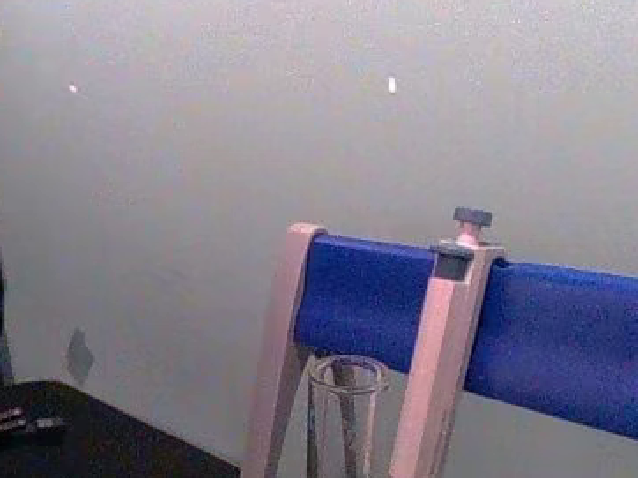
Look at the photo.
The spot at (247,230) lies at roughly 63.7 cm from the camera.
The distance from the camera to the spot at (573,147) is 42.8 cm.
Depth-wise, of the spot at (66,351) and the spot at (365,330), the nearer is the spot at (365,330).
Measured in 3D, the distance from the spot at (247,230) to the spot at (66,351) is 41.2 cm.
Comparing the spot at (520,392) and the spot at (152,143), the smaller distance from the camera belongs to the spot at (520,392).
